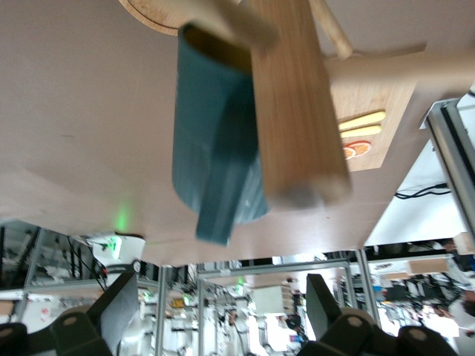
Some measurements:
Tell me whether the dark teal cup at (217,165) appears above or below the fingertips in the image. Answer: above
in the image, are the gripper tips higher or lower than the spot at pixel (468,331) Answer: higher
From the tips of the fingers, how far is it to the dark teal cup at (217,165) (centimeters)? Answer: approx. 8 cm
